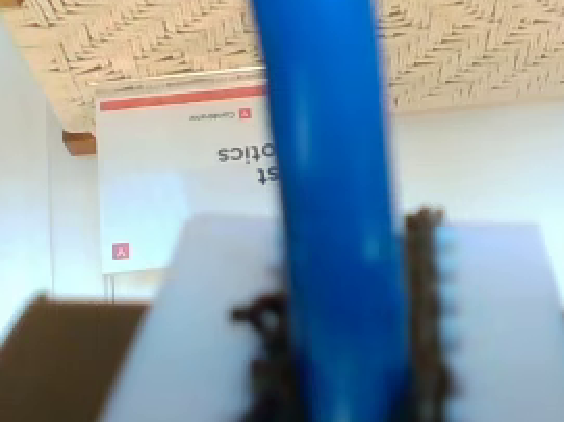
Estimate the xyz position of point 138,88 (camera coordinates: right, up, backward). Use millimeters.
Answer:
(-185, 158, -1673)

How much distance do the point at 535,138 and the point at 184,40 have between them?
54.0cm

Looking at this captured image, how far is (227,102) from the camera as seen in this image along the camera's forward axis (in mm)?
1684

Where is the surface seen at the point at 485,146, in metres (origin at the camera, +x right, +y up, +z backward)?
(0.292, 0.093, -1.803)

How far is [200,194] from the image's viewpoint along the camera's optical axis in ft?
5.426

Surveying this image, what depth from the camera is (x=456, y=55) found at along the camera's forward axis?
165.4 cm

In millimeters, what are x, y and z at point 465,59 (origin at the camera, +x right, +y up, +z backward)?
(241, 201, -1665)

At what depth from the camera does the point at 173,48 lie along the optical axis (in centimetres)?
159.1

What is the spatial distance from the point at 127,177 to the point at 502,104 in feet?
1.748

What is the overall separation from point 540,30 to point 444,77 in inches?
6.29

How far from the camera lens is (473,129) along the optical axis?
5.955 feet

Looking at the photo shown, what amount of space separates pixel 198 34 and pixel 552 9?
43.6cm

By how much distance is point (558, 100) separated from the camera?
1.780 m

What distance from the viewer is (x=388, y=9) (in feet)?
5.075

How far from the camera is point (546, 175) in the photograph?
1.773m

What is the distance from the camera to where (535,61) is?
1676mm
